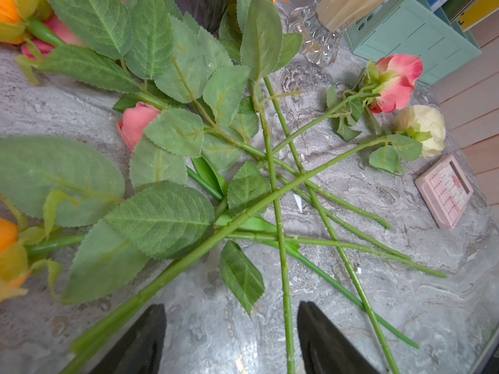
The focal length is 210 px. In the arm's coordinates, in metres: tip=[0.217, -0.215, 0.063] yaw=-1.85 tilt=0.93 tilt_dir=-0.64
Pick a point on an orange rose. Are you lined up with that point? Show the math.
Orange rose: at (0, 273)
Spot straight below the gripper: (198, 300)
Error right in the image ~ -0.086 m
Error up in the image ~ 0.014 m
Image right, in the arm's axes = (cos(yaw), sin(yaw)) = (cos(-1.85), sin(-1.85)) = (-0.276, -0.961)
Image up, in the arm's axes = (-sin(yaw), cos(yaw)) = (0.961, -0.276)
Move = error right * image right + error up * image up = -0.086 * (-0.276, -0.961) + 0.014 * (0.961, -0.276) = (0.037, 0.079) m
Target = tip + move = (0.217, -0.215) + (0.037, 0.079) = (0.254, -0.136) m
Distance to move = sqrt(0.037**2 + 0.079**2) = 0.087 m
Lined up (within 0.02 m)? 0.087 >= 0.02, so no
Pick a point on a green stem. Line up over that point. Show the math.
Green stem: at (287, 307)
Spot straight below the gripper: (198, 300)
Error right in the image ~ 0.055 m
Error up in the image ~ -0.004 m
Image right, in the arm's axes = (cos(yaw), sin(yaw)) = (cos(-1.85), sin(-1.85)) = (-0.276, -0.961)
Image up, in the arm's axes = (-sin(yaw), cos(yaw)) = (0.961, -0.276)
Move = error right * image right + error up * image up = 0.055 * (-0.276, -0.961) + (-0.004) * (0.961, -0.276) = (-0.019, -0.052) m
Target = tip + move = (0.217, -0.215) + (-0.019, -0.052) = (0.198, -0.267) m
Distance to move = sqrt((-0.019)**2 + (-0.052)**2) = 0.055 m
Lined up already (within 0.02 m)? 0.055 >= 0.02, so no
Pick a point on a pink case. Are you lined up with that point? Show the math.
Pink case: at (443, 186)
Spot straight below the gripper: (198, 300)
Error right in the image ~ 0.386 m
Error up in the image ~ 0.139 m
Image right, in the arm's axes = (cos(yaw), sin(yaw)) = (cos(-1.85), sin(-1.85)) = (-0.276, -0.961)
Image up, in the arm's axes = (-sin(yaw), cos(yaw)) = (0.961, -0.276)
Move = error right * image right + error up * image up = 0.386 * (-0.276, -0.961) + 0.139 * (0.961, -0.276) = (0.027, -0.409) m
Target = tip + move = (0.217, -0.215) + (0.027, -0.409) = (0.244, -0.624) m
Distance to move = sqrt(0.027**2 + (-0.409)**2) = 0.410 m
Lined up (within 0.02 m)? 0.410 >= 0.02, so no
